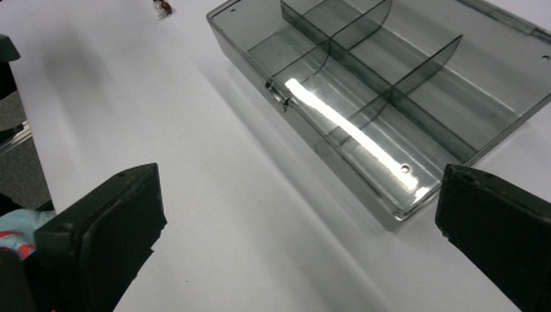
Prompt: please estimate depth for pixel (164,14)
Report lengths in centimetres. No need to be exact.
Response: Estimated at 29cm.

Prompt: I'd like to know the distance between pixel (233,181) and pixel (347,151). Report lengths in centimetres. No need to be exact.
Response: Roughly 8cm in a straight line.

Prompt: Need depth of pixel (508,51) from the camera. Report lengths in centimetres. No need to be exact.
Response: Approximately 16cm.

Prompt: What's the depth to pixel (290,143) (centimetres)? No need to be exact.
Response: The camera is 20cm from pixel (290,143).

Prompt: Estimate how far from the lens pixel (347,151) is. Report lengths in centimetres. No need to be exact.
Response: Approximately 19cm.

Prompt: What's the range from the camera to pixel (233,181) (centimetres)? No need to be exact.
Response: Estimated at 19cm.

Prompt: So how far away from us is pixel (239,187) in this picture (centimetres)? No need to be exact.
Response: Pixel (239,187) sits about 19cm away.

